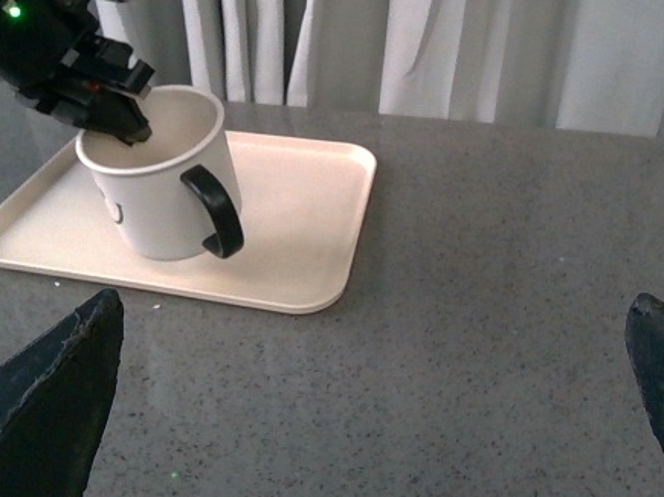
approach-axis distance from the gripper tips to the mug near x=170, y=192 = 25.0 centimetres
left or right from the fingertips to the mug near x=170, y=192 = Left
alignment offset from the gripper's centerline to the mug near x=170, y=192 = Left: 10.7 centimetres, down: 13.3 centimetres
